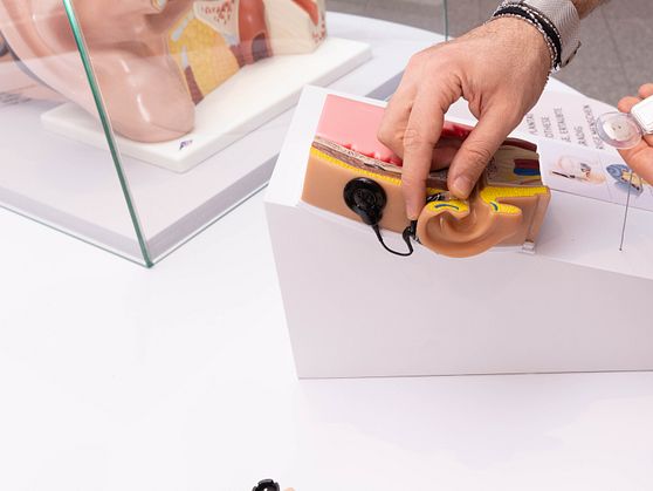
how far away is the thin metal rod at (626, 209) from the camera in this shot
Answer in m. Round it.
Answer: 0.77
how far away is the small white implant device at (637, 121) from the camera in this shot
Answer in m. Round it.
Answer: 0.78
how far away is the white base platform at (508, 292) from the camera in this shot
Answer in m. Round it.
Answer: 0.74
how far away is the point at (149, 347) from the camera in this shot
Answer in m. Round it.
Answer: 0.81
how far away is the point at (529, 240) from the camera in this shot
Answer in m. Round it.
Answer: 0.73
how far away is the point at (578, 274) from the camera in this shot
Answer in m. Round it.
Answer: 0.73
